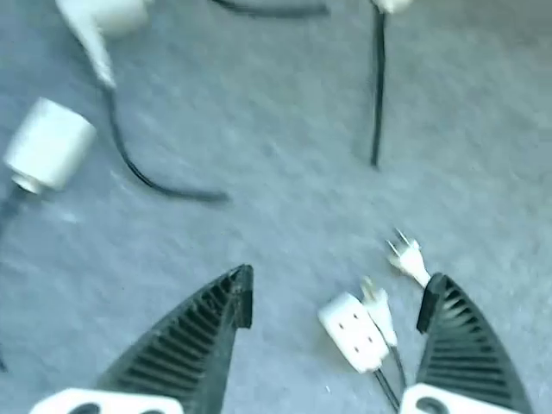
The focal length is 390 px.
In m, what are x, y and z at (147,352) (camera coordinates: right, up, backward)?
(-0.032, -0.033, -0.089)

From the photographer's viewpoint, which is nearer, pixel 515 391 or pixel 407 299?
pixel 515 391

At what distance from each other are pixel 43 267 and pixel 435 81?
0.324 m

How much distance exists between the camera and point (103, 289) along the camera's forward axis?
0.865 feet

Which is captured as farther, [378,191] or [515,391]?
[378,191]

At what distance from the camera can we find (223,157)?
0.286 meters

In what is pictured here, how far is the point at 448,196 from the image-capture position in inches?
12.48

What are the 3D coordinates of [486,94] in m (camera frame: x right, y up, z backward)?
(0.168, 0.095, -0.330)

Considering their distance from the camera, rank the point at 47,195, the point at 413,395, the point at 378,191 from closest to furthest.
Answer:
1. the point at 413,395
2. the point at 47,195
3. the point at 378,191

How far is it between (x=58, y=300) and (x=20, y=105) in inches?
5.26

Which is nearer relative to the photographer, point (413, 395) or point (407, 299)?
point (413, 395)

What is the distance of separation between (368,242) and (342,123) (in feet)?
0.313

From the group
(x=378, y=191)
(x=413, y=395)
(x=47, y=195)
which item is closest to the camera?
(x=413, y=395)

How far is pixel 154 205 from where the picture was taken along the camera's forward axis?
274mm

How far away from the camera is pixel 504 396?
7.8 centimetres

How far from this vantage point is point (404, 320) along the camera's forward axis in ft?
0.995

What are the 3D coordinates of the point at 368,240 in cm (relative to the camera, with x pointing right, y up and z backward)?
(6.3, -2.6, -30.2)

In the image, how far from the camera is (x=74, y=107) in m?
0.269

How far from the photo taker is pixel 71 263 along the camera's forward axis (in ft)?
0.856

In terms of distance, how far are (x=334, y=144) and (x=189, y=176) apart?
0.370 ft

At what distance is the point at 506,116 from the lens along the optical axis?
332 mm

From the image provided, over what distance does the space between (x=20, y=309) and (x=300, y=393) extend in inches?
7.83

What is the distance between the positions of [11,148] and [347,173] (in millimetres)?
235
